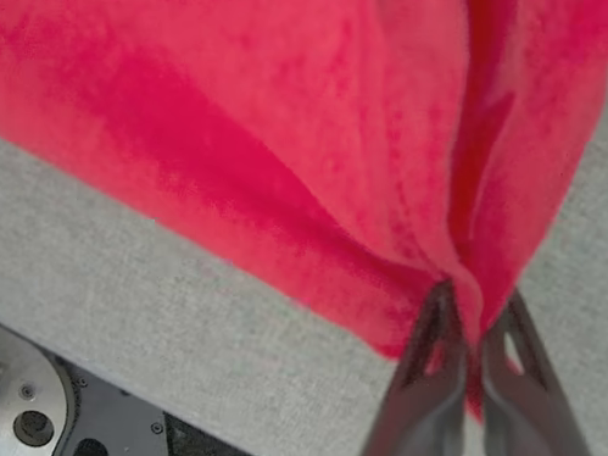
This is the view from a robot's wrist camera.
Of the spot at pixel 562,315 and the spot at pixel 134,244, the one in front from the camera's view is the spot at pixel 562,315.
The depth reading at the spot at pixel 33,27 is 0.162 metres.
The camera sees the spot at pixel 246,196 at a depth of 0.156 metres.
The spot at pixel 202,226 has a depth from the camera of 0.162 metres.
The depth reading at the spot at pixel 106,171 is 0.169 metres.
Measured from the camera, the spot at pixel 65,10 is 0.155 metres away.
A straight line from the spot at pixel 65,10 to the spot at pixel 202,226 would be 0.057 metres long.
